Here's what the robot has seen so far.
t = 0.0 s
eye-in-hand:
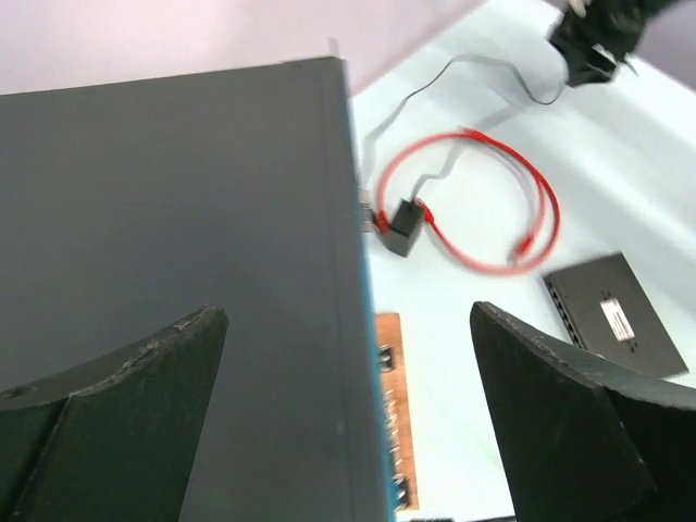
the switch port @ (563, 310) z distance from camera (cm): 53.3
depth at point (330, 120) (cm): 29.1
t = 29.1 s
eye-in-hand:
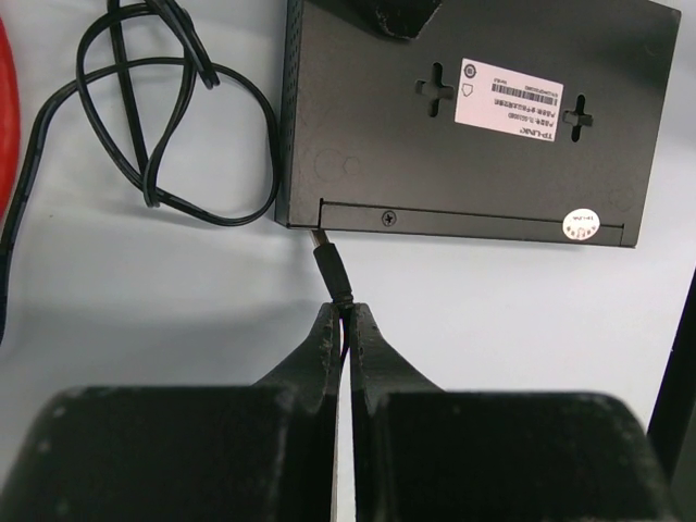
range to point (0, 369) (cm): 13.1
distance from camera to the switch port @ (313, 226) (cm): 13.6
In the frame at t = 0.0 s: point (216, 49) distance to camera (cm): 45.4
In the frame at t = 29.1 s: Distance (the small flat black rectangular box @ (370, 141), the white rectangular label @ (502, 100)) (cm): 5.4
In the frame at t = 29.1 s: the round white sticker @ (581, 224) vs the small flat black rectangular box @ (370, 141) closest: small flat black rectangular box
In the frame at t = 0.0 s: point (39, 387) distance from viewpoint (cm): 7.9
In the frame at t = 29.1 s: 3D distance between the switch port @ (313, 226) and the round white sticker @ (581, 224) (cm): 11.2
